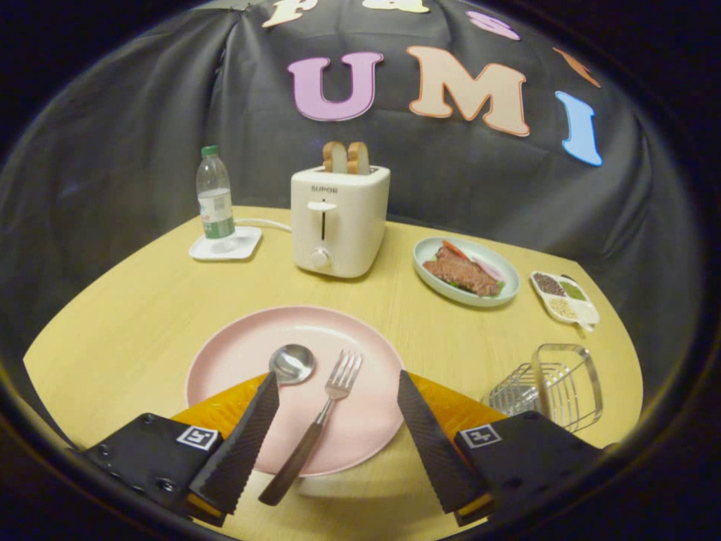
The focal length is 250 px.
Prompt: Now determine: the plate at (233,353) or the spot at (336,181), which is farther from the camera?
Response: Between the plate at (233,353) and the spot at (336,181), the one lying at greater depth is the spot at (336,181).

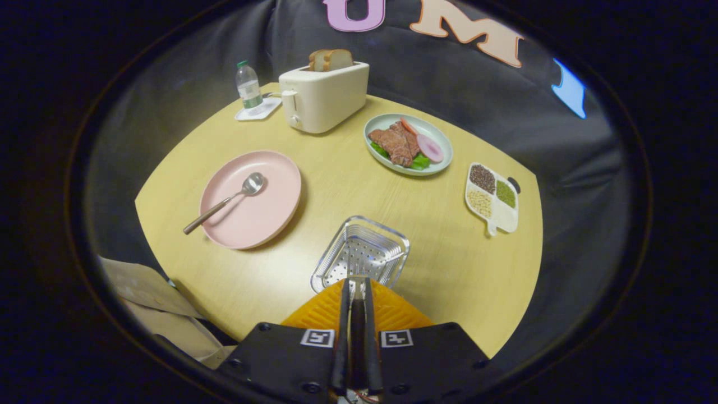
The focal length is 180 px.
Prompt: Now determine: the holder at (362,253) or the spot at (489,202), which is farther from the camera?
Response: Between the holder at (362,253) and the spot at (489,202), the one lying at greater depth is the spot at (489,202).

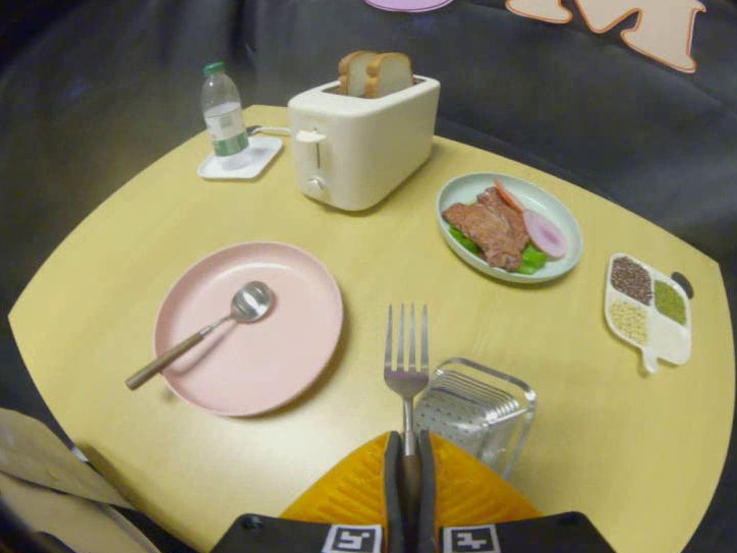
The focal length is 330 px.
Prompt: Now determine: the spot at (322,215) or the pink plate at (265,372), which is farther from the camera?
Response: Between the spot at (322,215) and the pink plate at (265,372), the one lying at greater depth is the spot at (322,215).

